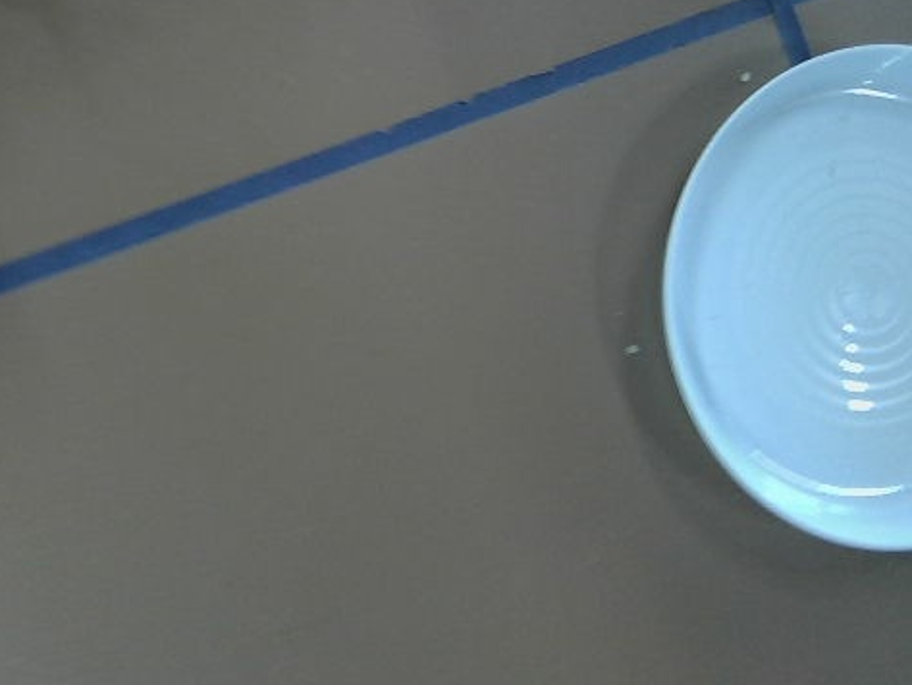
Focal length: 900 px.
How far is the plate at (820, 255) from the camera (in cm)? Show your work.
Real size ≈ 17.8 cm
Opposite edges: (820, 56), (820, 535)
Size in pixels = 535 − 56 = 479 px
Distance = focal length × real size ÷ size in pixels = 900 × 17.8 ÷ 479 = 33.4 cm
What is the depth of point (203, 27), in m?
0.323
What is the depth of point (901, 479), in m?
0.338
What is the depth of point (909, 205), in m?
0.348
